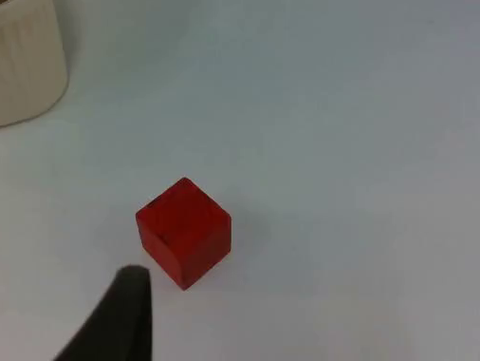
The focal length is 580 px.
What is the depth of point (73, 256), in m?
0.45
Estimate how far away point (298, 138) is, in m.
0.51
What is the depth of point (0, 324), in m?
0.41
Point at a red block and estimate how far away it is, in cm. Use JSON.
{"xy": [184, 232], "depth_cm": 39.0}
